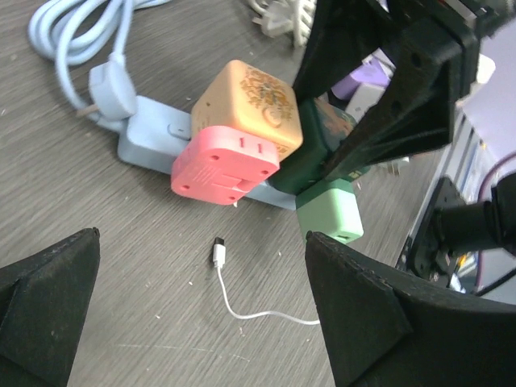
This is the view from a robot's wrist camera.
the pink plug horizontal side vs hand - Right
finger-to-pale blue power strip near (154, 139) gap - 0.116 m
end effector to the pink plug axial - 0.068 m
